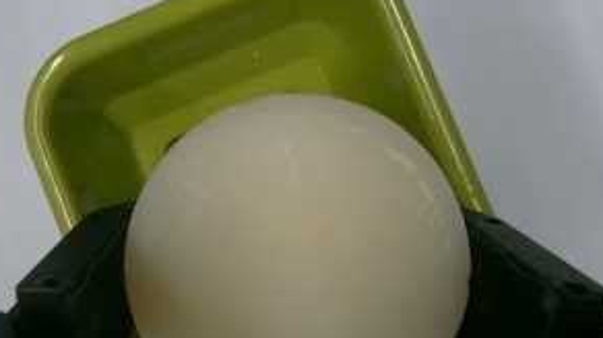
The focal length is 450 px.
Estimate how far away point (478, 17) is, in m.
0.134
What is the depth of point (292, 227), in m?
0.067
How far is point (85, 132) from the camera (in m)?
0.115
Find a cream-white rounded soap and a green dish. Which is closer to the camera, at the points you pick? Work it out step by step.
Cream-white rounded soap: at (296, 248), depth: about 6.6 cm
Green dish: at (296, 25), depth: about 11.8 cm
Compare the depths: 6.6 < 11.8
Answer: cream-white rounded soap
